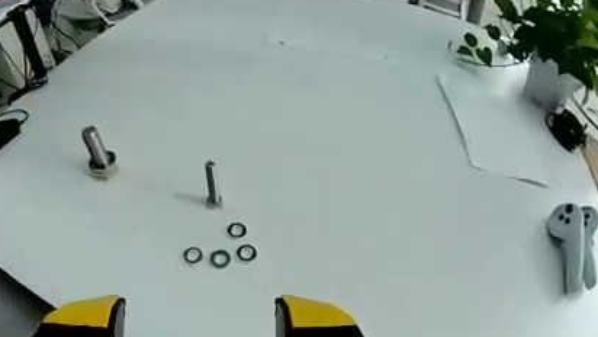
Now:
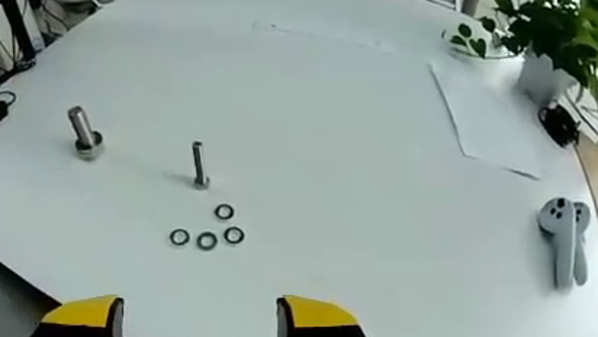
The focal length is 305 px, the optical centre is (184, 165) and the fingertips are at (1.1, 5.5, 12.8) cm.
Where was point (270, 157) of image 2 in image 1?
[282, 175]
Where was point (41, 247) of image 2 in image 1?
[53, 264]
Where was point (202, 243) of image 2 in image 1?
[215, 261]
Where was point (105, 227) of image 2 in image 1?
[117, 245]
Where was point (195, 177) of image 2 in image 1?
[207, 196]
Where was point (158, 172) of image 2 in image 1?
[171, 191]
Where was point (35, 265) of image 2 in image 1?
[48, 279]
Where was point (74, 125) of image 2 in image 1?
[88, 145]
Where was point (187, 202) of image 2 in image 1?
[200, 221]
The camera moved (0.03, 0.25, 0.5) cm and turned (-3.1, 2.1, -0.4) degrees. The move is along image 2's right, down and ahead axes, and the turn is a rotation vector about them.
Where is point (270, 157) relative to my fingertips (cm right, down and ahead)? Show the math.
In image 1: (282, 175)
Lens distortion: small
Corrected for the turn = (282, 175) rotated by (3.1, -2.1, 0.4) degrees = (270, 159)
Disparity in y = 159 − 157 = 2 px, too small to triangulate
Depth by eye ≈ 33.8 cm
Right of the camera ≈ 9.8 cm
Down from the camera ≈ -0.9 cm
From the fingertips = (right, down, depth) − fingertips = (9.8, -0.9, 33.8) − (1.1, 5.5, 12.8) = (8.7, -6.4, 21.0) cm
Would the fingertips close on that exact spot? no
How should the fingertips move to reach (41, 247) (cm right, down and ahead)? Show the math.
In image 1: (53, 264)
Lens distortion: too large to triangulate
Depth by eye ≈ 29.4 cm
Right of the camera ≈ -15.4 cm
Down from the camera ≈ 8.9 cm
From the fingertips = (right, down, depth) − fingertips = (-15.4, 8.9, 29.4) − (1.1, 5.5, 12.8) = (-16.5, 3.4, 16.6) cm
Would the fingertips close on that exact spot? no
